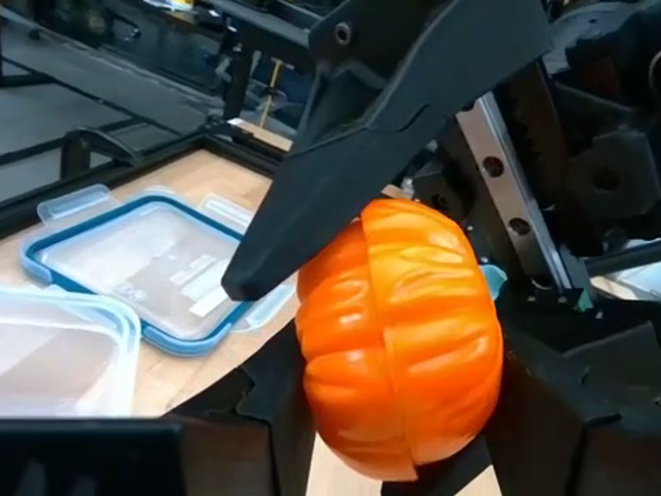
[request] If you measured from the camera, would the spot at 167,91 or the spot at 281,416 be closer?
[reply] spot at 281,416
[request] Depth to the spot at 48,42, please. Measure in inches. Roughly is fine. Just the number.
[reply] 128
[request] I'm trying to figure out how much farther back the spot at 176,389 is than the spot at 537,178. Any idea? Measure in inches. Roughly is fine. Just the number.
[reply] 7
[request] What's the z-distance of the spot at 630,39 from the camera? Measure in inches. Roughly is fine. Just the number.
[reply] 4
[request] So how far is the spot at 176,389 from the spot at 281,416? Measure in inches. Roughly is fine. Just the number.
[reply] 10
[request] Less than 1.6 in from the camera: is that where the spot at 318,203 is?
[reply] no
